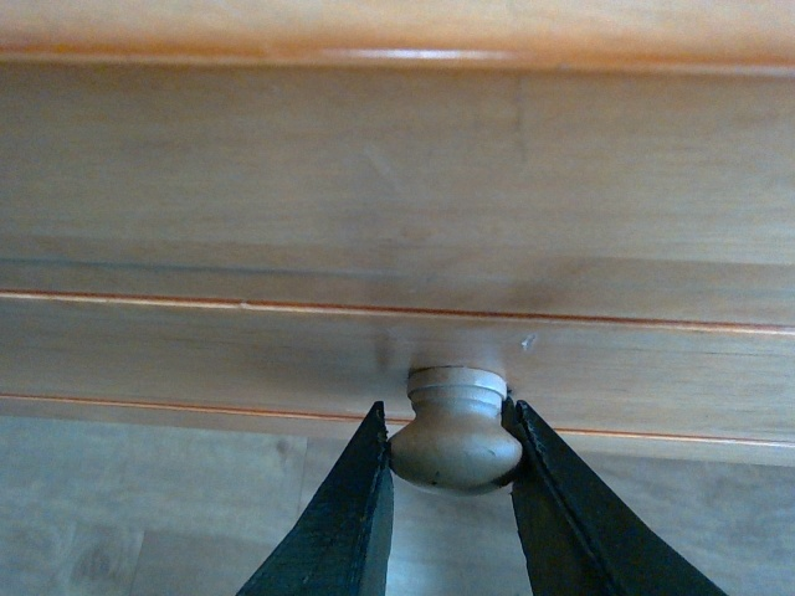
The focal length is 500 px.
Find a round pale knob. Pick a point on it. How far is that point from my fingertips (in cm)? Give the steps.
Where the fingertips would meet: at (436, 415), depth: about 10.0 cm
Round pale knob: at (456, 447), depth: about 8.2 cm
Ahead = object depth - fingertip depth = 8.2 - 10.0 = -1.8 cm
Right of the fingertips: about 0.2 cm
Down from the fingertips: about 0.1 cm
Straight-line distance = sqrt(ahead^2 + right^2 + down^2) = sqrt((-1.8)^2 + 0.2^2 + 0.1^2) = 1.8 cm
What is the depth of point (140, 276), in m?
0.07
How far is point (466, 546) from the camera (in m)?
0.40
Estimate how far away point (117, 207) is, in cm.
6.3
